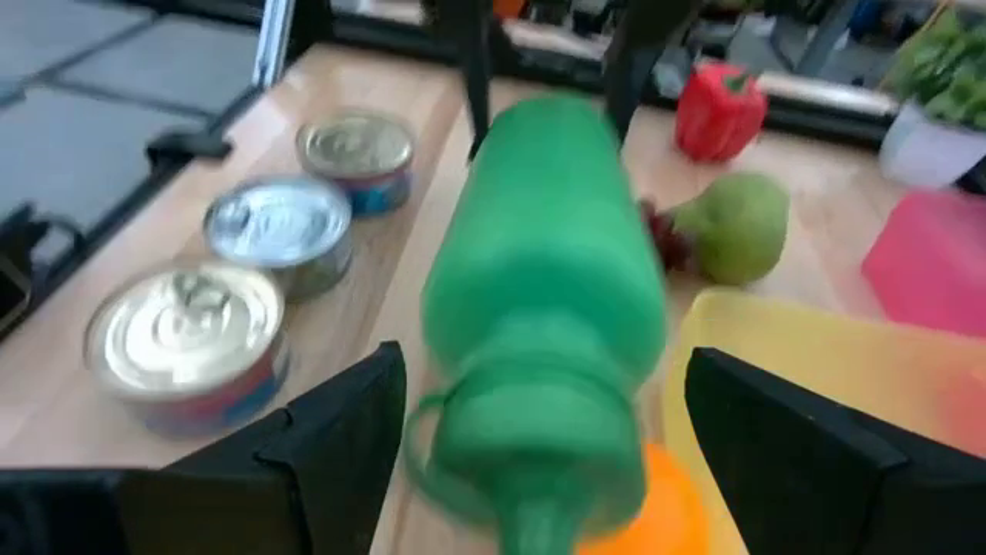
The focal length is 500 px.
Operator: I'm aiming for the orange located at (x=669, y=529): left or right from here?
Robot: Right.
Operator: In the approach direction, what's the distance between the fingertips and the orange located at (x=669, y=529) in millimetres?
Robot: 45 mm.
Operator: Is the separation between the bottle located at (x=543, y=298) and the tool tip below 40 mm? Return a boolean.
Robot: True
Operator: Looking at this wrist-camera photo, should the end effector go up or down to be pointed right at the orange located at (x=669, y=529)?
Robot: Down.
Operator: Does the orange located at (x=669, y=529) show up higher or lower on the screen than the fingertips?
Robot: Lower.
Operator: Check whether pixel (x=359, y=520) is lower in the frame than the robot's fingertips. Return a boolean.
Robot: True.
